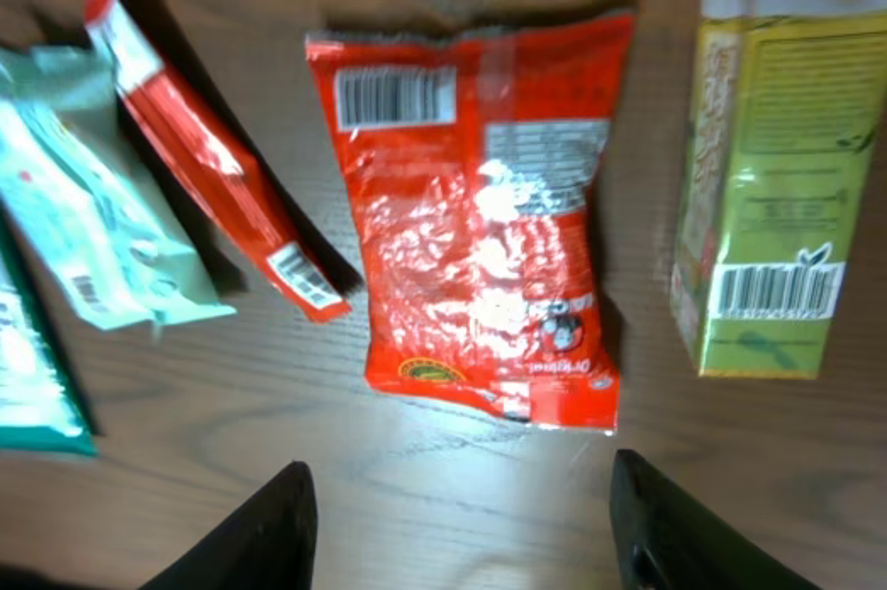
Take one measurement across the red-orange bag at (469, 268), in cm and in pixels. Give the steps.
Actual size ≈ 14.8 cm
Endpoints: (469, 34), (469, 404)
Size in pixels = 404 - 34 = 370 px
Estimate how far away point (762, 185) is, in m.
0.15
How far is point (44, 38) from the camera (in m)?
0.22
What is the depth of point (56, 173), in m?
0.22
